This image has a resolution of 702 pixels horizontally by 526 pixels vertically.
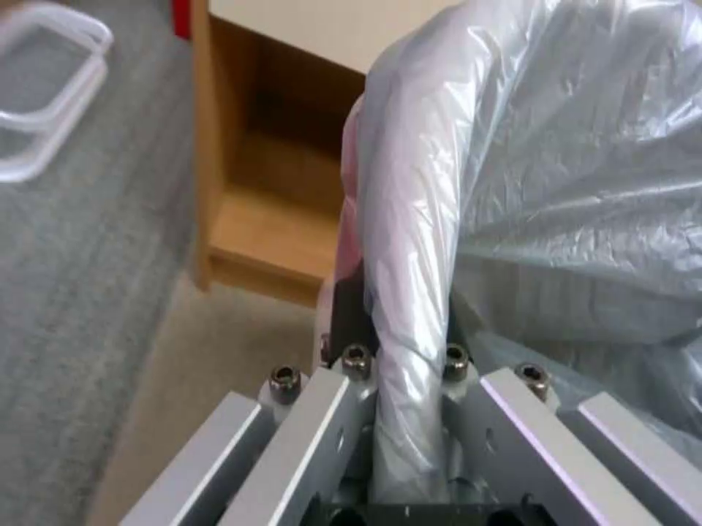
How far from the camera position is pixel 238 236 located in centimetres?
44.7

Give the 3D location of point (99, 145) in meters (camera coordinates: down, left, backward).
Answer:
(-0.133, 0.384, -0.543)

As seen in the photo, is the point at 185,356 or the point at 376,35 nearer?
the point at 376,35

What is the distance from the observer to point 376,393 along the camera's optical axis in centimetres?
9.7

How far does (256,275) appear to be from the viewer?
469 millimetres

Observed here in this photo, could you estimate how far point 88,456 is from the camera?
1.150 feet

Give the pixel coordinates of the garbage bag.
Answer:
(410,242)

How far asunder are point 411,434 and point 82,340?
0.445 meters

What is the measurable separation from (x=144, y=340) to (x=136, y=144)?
0.899 feet

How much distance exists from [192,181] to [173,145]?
73 millimetres

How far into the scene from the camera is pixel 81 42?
24.92 inches

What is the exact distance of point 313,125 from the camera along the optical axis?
610mm

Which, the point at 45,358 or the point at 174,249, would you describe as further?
the point at 174,249

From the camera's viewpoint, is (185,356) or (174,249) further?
(174,249)

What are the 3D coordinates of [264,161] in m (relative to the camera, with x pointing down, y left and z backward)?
(-0.110, 0.128, -0.527)

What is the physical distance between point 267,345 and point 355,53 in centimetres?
28.9

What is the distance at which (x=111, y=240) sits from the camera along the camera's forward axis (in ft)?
1.547

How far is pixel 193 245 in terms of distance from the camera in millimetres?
504
